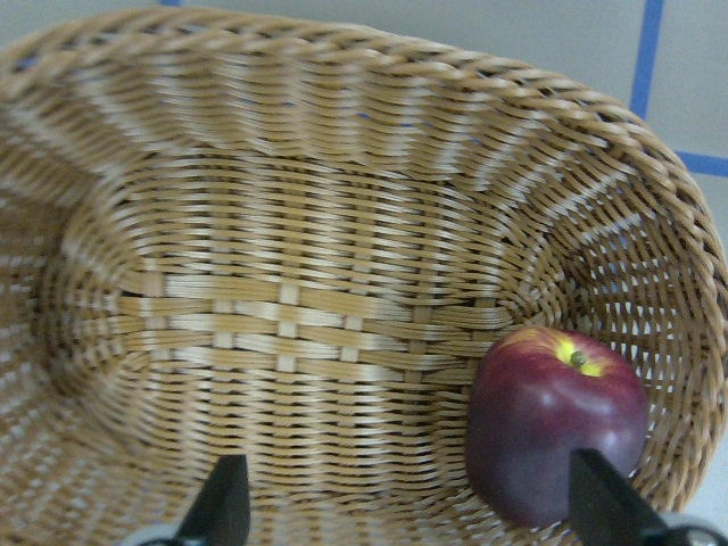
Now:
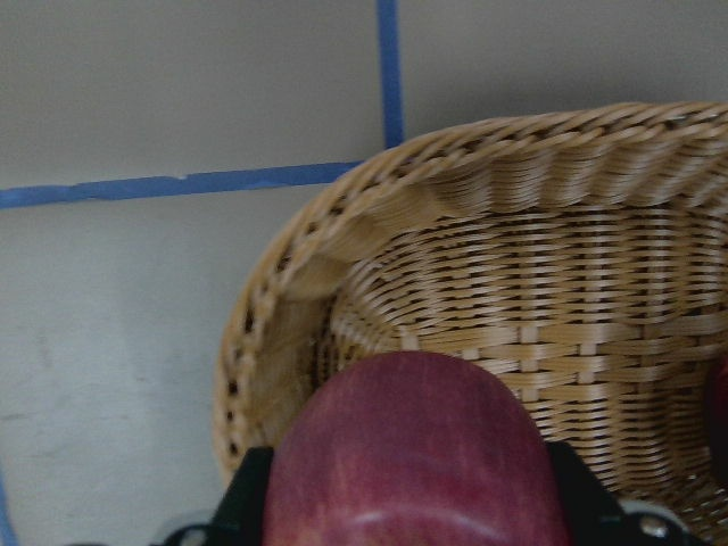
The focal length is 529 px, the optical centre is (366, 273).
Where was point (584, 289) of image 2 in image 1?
[355, 255]
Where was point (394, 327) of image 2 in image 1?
[138, 257]
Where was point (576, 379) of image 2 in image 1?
[338, 355]
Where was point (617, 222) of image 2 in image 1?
[399, 192]
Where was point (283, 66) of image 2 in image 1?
out of view
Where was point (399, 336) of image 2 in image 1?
[143, 269]
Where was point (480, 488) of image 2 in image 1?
out of view
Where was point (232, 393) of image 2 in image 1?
out of view
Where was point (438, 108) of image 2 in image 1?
hidden
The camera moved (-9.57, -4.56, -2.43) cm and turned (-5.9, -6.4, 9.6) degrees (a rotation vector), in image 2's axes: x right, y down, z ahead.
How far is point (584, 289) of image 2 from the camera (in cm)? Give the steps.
In image 1: (355, 255)
Lens distortion: small
Without the rotation = (355, 255) rotated by (5.9, 6.4, -9.6) degrees = (407, 197)
Shift in x = 407 - 584 = -177 px
Pixels from centre = 407 - 366 = 41 px
Depth = (focal length * move right - pixels from centre * move ahead) / shift = (529 * (-9.57) - 41 * (-2.43)) / (-177) = (-5062.53 - (-99.63)) / (-177) = -4962.9 / (-177) = 28.0 cm
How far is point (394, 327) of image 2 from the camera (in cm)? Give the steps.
In image 1: (138, 257)
Lens distortion: small
Without the rotation = (138, 257) rotated by (5.9, 6.4, -9.6) degrees = (200, 236)
Shift in x = 200 - 394 = -194 px
Pixels from centre = 200 - 366 = -166 px
Depth = (focal length * move right - pixels from centre * move ahead) / shift = (529 * (-9.57) - (-166) * (-2.43)) / (-194) = (-5062.53 - 403.38) / (-194) = -5465.91 / (-194) = 28.2 cm
